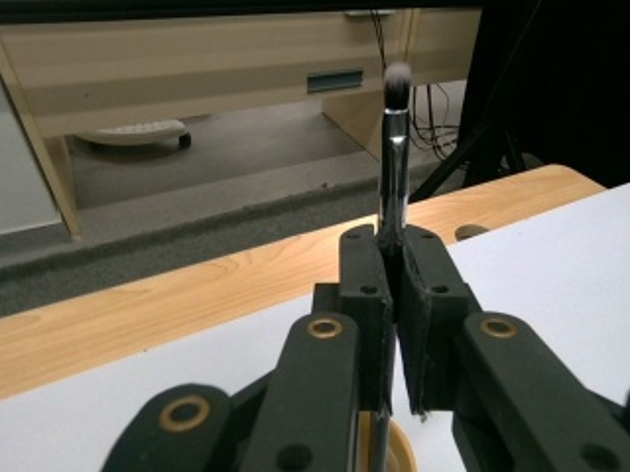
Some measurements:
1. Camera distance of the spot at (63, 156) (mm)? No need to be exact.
1533 mm.
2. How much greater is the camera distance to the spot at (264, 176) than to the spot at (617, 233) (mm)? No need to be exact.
1223 mm.
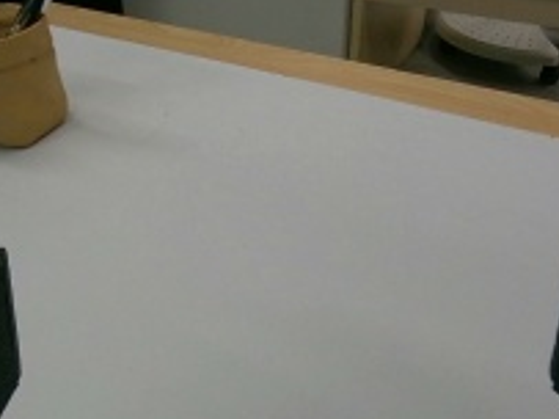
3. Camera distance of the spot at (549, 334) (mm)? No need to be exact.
274 mm.
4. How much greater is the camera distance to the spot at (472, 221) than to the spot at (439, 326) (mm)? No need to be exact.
62 mm.
